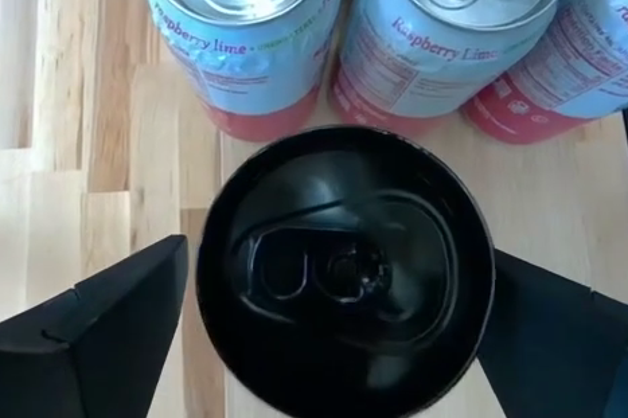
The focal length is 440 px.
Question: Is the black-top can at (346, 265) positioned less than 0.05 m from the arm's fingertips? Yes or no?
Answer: Yes

